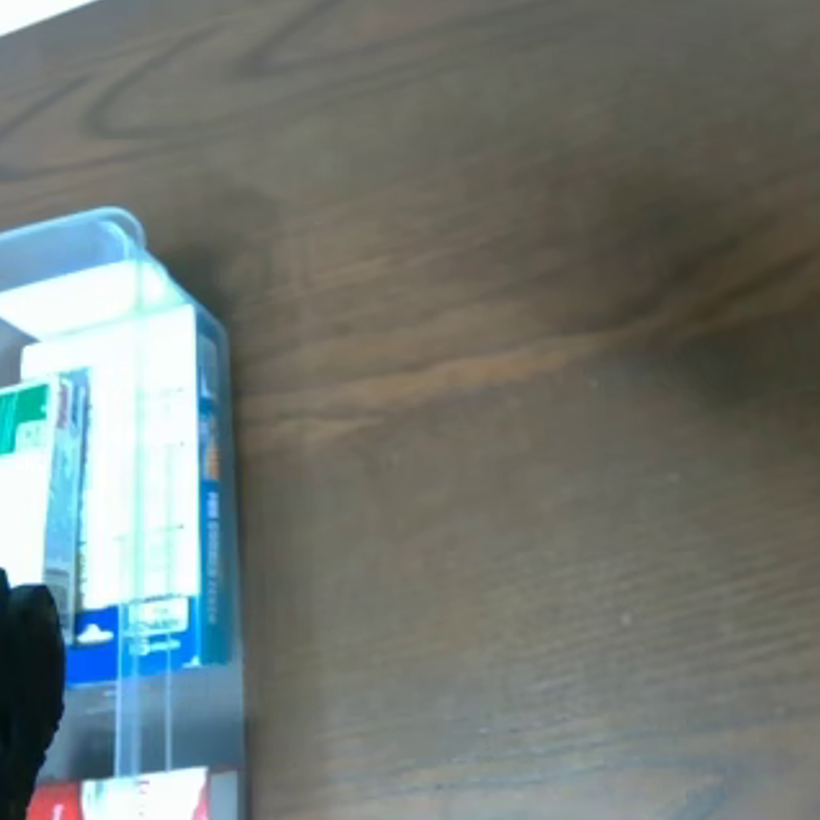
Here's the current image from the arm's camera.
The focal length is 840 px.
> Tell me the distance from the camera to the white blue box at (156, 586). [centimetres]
36.5cm or so.
